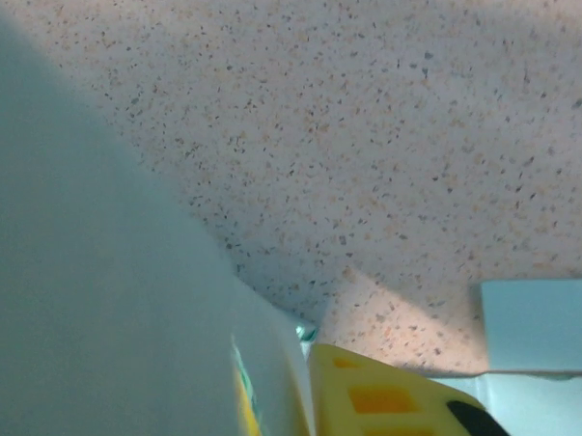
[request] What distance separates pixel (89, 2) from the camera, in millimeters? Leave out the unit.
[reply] 258
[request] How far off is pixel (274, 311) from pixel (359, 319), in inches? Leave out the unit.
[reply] 1.6
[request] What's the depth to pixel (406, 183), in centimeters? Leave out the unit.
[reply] 18.4
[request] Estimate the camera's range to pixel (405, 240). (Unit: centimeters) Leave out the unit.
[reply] 17.8
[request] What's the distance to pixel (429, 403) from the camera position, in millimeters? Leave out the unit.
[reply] 63
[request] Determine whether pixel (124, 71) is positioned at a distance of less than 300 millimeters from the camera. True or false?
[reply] True.
